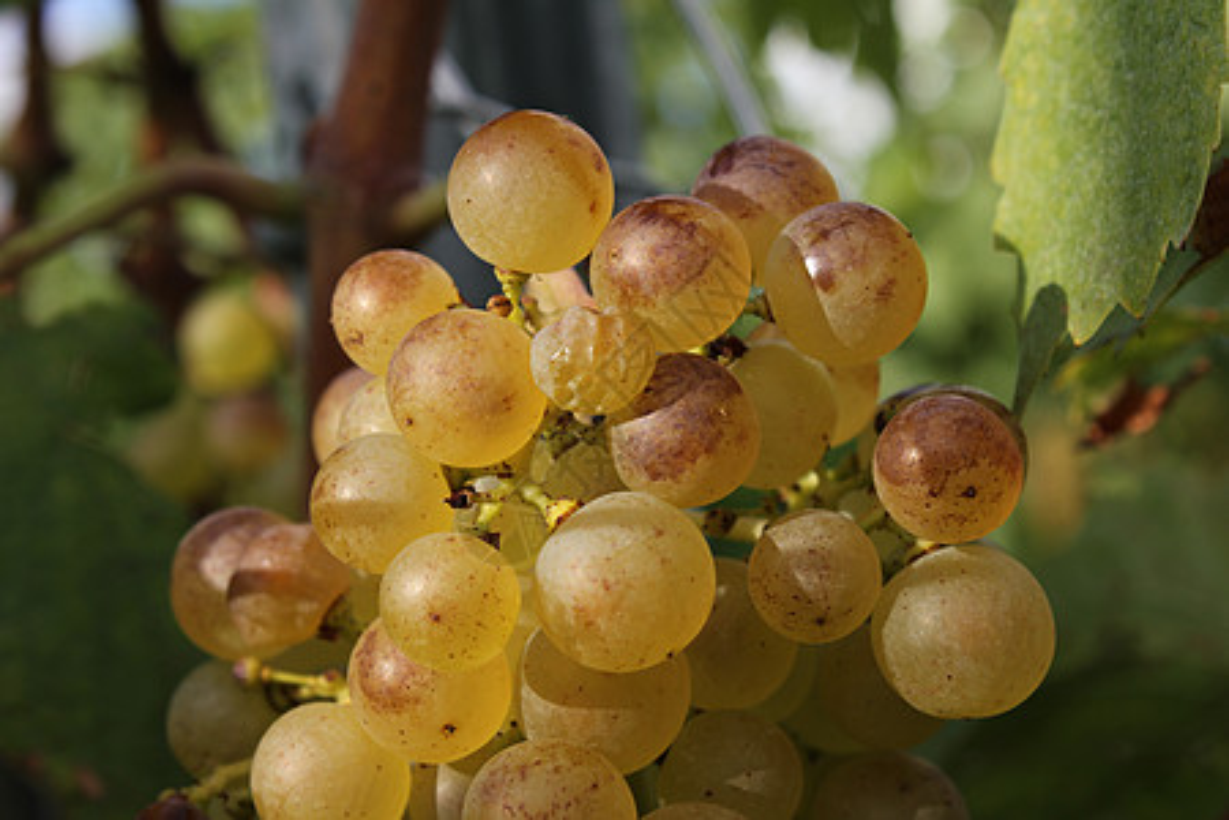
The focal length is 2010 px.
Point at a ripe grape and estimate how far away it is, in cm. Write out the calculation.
Location: (624, 583)
Opposite edges: (553, 640), (695, 526)
Size in the image = √((695 - 553)² + (640 - 526)²) = 182 px
Real size ≈ 1.6 cm
Depth = focal length × real size / size in the image = 2010 × 1.6 / 182 = 17.7 cm
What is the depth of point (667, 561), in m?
0.17
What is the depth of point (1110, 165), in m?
0.19
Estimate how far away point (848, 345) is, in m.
0.19
